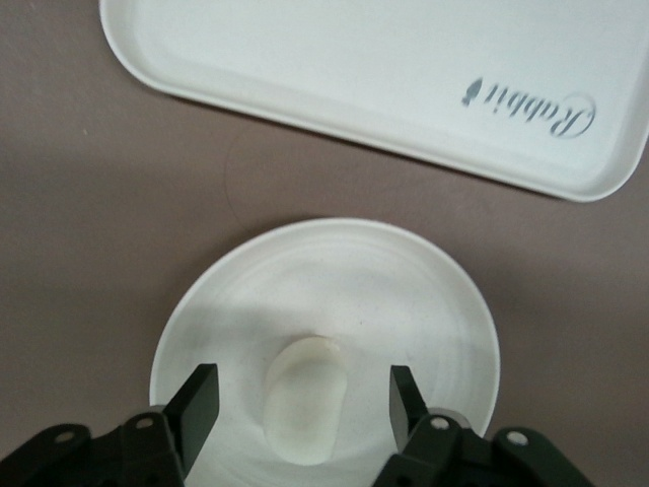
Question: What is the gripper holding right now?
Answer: Nothing

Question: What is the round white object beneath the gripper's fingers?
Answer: It is a white plate.

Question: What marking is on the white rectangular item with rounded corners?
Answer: Grey lettering and a small grey motif

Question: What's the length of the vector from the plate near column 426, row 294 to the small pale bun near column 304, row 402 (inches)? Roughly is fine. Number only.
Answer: 3

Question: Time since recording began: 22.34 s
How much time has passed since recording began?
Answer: 22.34 s have passed since recording began.

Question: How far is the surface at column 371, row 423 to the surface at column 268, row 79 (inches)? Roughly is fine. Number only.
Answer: 8

